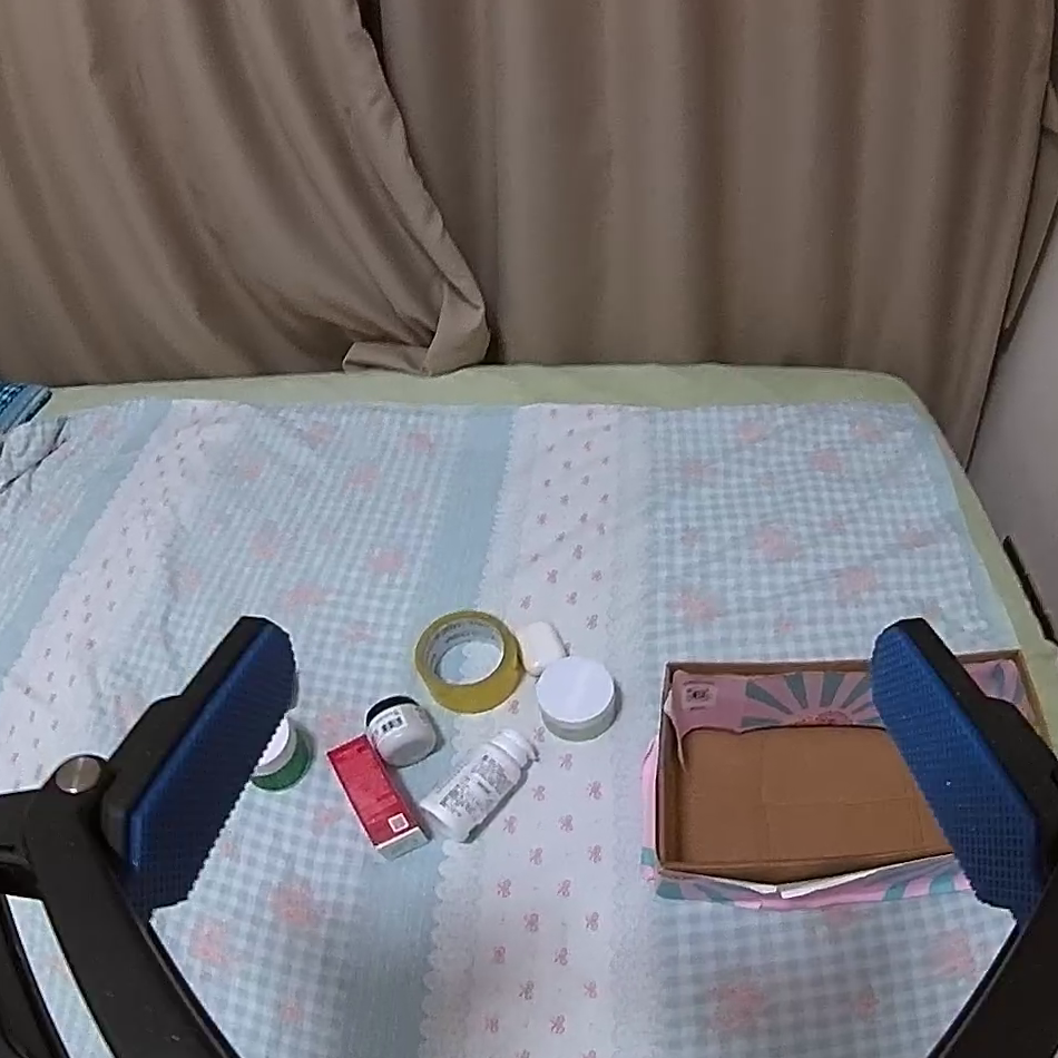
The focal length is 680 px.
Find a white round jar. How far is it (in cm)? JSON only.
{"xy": [576, 698], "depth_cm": 56.4}
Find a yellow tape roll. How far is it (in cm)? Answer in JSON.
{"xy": [470, 659], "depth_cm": 64.1}
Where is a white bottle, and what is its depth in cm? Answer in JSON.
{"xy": [479, 782], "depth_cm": 50.5}
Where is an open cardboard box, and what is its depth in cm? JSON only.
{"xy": [802, 796], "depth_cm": 49.4}
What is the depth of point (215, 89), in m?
0.789
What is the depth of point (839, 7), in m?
0.727
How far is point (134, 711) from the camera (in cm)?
56.6
